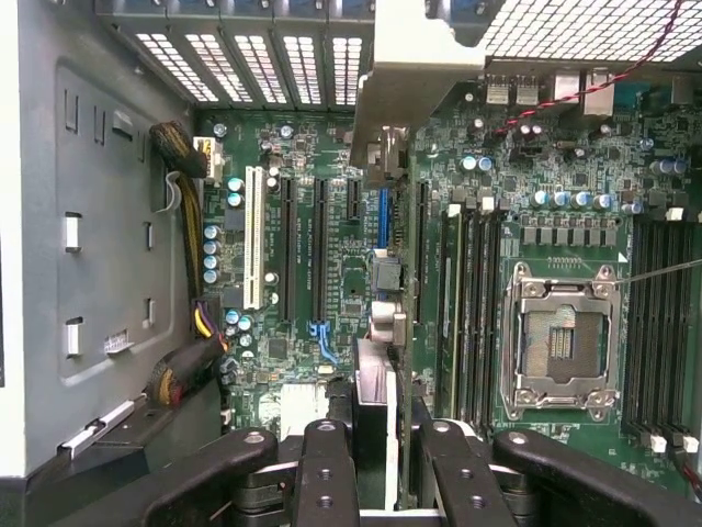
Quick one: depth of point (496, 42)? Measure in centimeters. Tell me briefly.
It's 21.7 cm away.
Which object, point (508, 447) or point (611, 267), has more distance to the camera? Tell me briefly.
Point (611, 267) is further.
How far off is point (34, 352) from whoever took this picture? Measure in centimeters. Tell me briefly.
That's 13.5 cm.
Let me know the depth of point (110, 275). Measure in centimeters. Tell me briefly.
It's about 17.9 cm away.
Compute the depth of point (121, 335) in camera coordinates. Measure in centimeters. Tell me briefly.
It's about 18.8 cm away.
